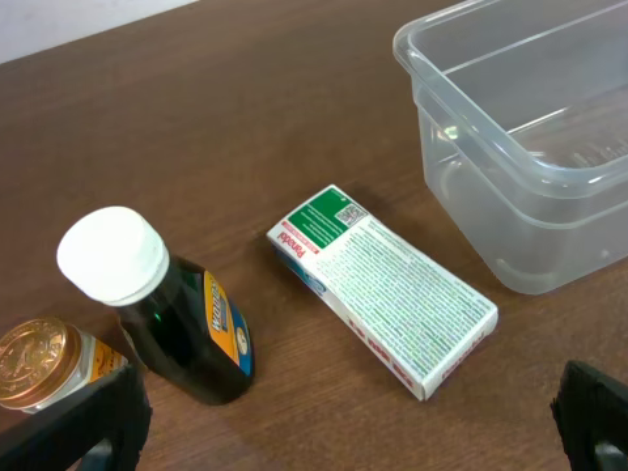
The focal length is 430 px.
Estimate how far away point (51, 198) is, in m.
0.333
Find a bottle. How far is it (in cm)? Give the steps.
Location: (185, 326)
Edges: (127, 337), (203, 268)
Size in pixels = √((203 - 127)² + (337 - 268)²) = 103 px
Actual size ≈ 4.1 cm
Depth = focal length · actual size / size in pixels = 430 · 4.1 / 103 = 17.1 cm
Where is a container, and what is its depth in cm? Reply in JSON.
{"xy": [597, 126], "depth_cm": 29.1}
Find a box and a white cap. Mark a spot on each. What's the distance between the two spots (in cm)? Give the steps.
Box: at (416, 314), depth ≈ 19.8 cm
White cap: at (111, 247), depth ≈ 13.8 cm
Offset across the image ≈ 11.3 cm
Depth offset = 19.8 - 13.8 = 6.0 cm
Total distance = √(offset across the image² + depth offset²) = √(11.3² + 6.0²) = 12.8 cm
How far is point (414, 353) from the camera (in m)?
0.188
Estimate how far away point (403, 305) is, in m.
0.202
